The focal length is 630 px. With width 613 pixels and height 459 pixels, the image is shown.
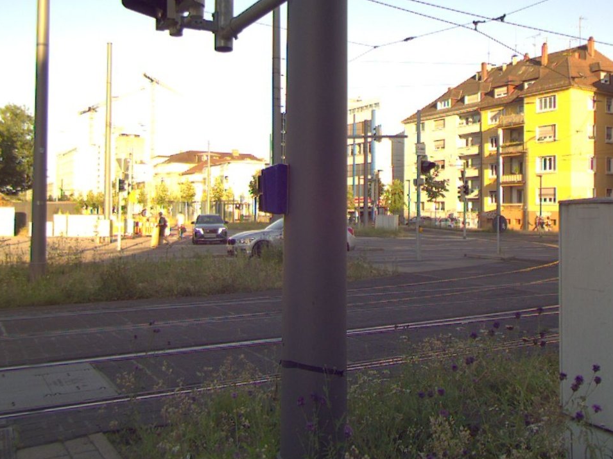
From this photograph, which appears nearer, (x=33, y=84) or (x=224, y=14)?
(x=224, y=14)

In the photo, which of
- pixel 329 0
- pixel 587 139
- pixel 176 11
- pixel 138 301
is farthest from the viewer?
pixel 587 139

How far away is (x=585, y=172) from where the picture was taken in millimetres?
68221

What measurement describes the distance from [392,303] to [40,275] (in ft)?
18.7

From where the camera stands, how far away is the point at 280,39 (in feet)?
8.03

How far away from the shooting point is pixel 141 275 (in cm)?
1288

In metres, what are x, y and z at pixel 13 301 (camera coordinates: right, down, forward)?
(-4.35, 1.02, 9.44)

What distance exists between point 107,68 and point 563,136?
1973 inches

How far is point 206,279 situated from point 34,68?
16.7 feet

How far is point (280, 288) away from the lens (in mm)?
11455

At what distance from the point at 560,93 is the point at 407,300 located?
211 feet

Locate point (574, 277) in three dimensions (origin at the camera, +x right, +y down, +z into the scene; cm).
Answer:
(134, 23, 320)

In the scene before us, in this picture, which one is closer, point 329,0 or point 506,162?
point 329,0

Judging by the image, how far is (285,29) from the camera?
8.22 ft

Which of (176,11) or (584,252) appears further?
(176,11)

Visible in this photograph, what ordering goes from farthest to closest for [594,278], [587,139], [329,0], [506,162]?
[506,162], [587,139], [594,278], [329,0]

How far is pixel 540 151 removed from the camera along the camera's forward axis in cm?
6960

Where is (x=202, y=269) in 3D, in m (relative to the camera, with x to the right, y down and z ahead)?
(-2.25, 0.82, 13.65)

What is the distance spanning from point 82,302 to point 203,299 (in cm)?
182

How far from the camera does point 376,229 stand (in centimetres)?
4153

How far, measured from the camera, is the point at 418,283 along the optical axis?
483 inches

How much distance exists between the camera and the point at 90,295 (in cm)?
1024

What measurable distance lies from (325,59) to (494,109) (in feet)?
265
